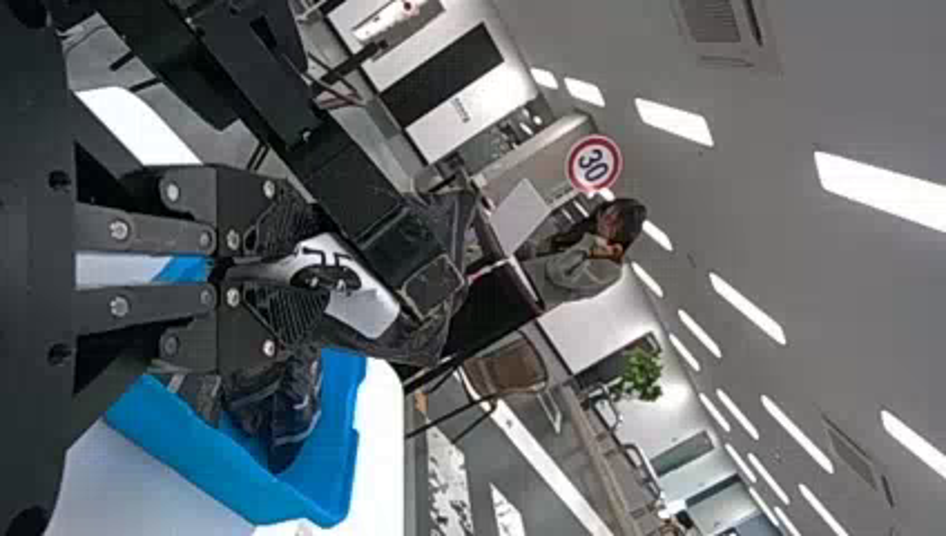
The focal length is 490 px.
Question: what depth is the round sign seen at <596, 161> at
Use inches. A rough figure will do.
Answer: Roughly 144 in.

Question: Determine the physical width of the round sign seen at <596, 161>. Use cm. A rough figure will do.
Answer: Roughly 40 cm.

